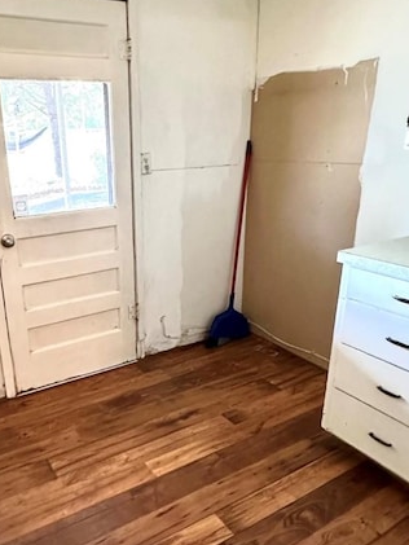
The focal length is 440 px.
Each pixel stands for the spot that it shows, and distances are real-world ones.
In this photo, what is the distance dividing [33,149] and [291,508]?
1932mm

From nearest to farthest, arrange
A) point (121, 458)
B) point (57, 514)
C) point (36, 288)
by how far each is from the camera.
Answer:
point (57, 514) → point (121, 458) → point (36, 288)

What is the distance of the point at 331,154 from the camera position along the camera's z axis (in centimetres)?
254

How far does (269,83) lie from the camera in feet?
9.11

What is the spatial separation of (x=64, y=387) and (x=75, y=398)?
14 cm

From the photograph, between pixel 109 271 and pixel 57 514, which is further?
pixel 109 271

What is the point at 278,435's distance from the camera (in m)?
2.13

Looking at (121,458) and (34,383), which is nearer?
(121,458)

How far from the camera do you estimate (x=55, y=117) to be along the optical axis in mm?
2139

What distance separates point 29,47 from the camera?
2.01m

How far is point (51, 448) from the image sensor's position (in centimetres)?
192

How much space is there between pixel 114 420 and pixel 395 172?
178cm

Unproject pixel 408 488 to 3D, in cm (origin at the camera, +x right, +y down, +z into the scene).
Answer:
(78, 86, 188)

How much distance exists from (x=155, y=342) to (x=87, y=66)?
1641 mm

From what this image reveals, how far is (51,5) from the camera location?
2037mm

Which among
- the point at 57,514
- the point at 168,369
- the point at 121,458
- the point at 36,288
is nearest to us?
the point at 57,514

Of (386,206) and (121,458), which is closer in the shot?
(121,458)

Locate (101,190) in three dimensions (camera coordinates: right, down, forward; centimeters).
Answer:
(-58, -44, 239)

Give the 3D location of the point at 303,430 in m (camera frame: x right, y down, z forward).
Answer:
(0.44, 0.76, 2.18)

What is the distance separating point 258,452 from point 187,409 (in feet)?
1.45

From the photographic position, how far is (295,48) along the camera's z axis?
2.62m

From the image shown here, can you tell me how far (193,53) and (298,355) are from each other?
6.20 ft

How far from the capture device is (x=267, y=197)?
116 inches
